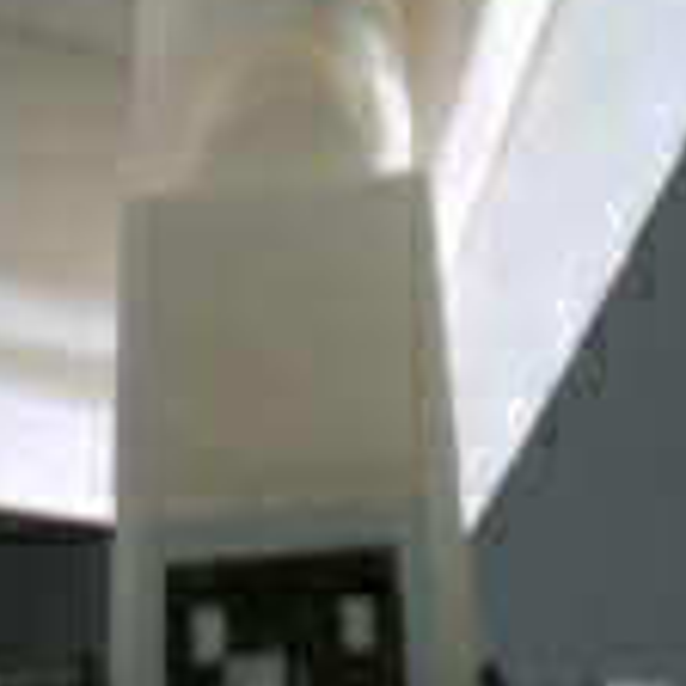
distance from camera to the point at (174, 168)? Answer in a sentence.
The range from the camera to the point at (174, 168) is 9.9 cm.
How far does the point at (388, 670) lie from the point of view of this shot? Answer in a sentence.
From where the picture was taken, the point at (388, 670) is about 7.6 cm away.
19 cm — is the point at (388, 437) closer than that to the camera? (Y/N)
Y
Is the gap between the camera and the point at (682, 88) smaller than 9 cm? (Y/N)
N
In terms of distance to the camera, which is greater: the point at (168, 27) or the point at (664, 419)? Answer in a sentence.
Seen from the camera, of the point at (168, 27) and the point at (664, 419) the further one is the point at (664, 419).
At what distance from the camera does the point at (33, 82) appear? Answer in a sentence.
The camera sees the point at (33, 82) at a depth of 12.9 cm.
